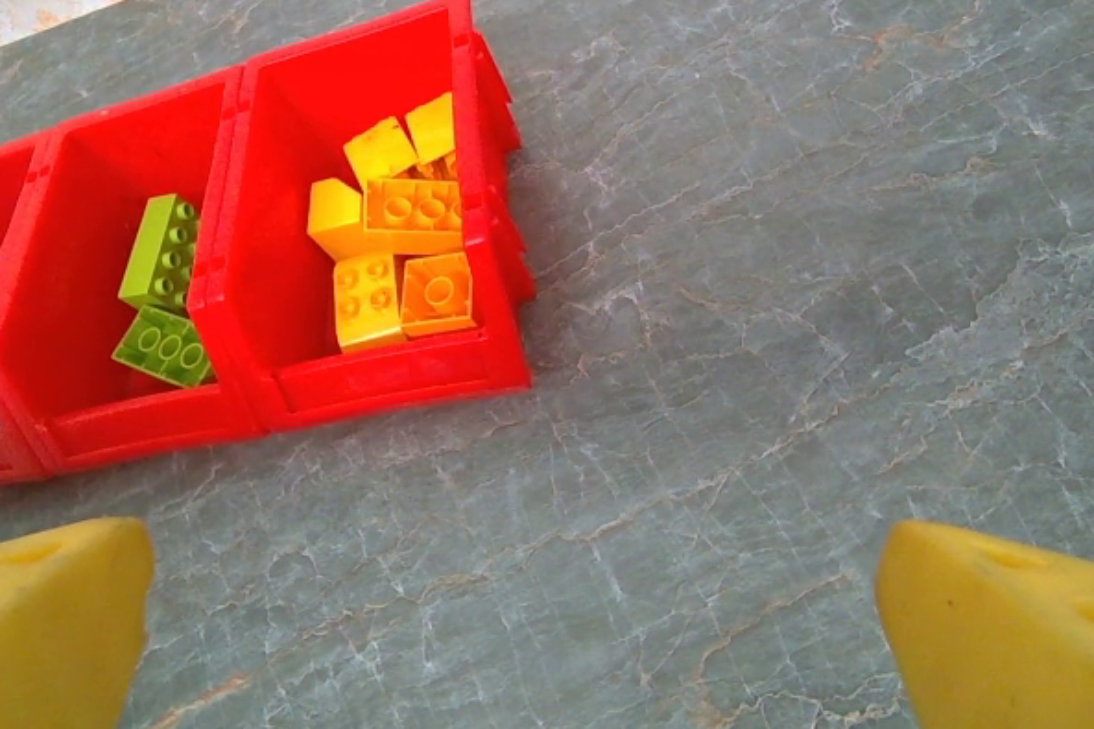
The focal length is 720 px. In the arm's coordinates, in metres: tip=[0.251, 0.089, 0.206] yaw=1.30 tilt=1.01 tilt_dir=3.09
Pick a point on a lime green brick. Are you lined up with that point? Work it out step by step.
Lime green brick: pixel (157, 279)
Going straight down, the gripper lands at: (704, 640)
Offset right in the image ≈ -0.251 m
Offset up in the image ≈ 0.173 m
Image right, in the arm's axes = (cos(yaw), sin(yaw)) = (cos(1.30), sin(1.30)) = (0.267, 0.964)
Image up, in the arm's axes = (-sin(yaw), cos(yaw)) = (-0.964, 0.267)
Move = offset right × image right + offset up × image up = -0.251 × (0.267, 0.964) + 0.173 × (-0.964, 0.267) = (-0.234, -0.196) m
New position = tip + move = (0.251, 0.089) + (-0.234, -0.196) = (0.017, -0.107) m
Distance to move = √((-0.234)² + (-0.196)²) = 0.305 m
Lined up (within 0.02 m)? 0.305 ≥ 0.02, so no
